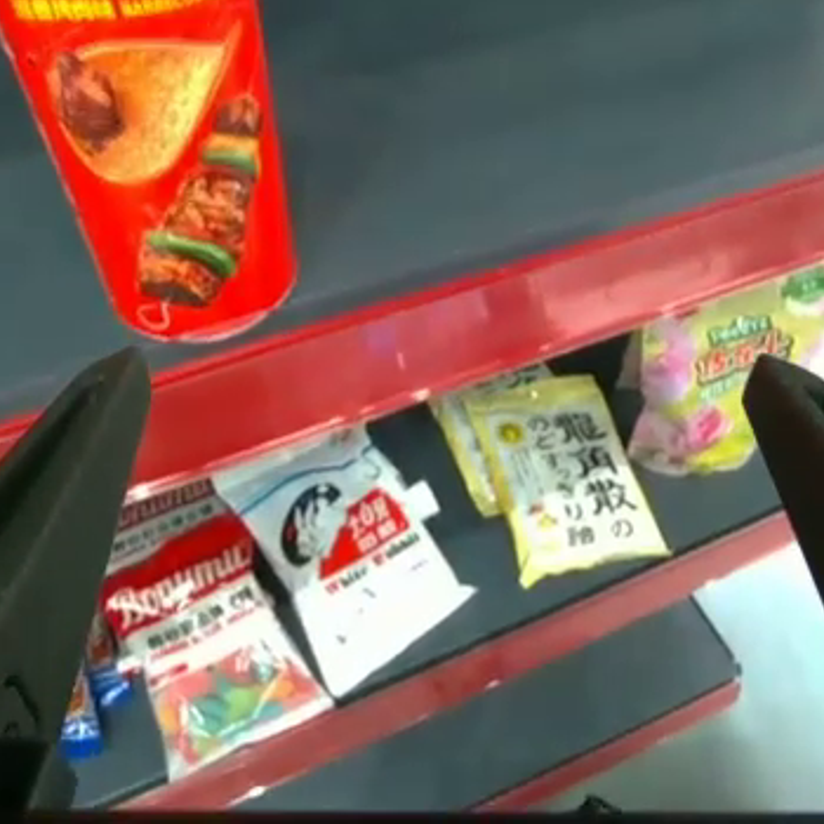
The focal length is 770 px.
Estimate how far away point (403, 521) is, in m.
0.640
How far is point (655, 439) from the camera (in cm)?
69.5
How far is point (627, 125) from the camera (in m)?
0.328
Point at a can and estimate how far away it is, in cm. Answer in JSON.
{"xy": [137, 48], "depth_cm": 17.6}
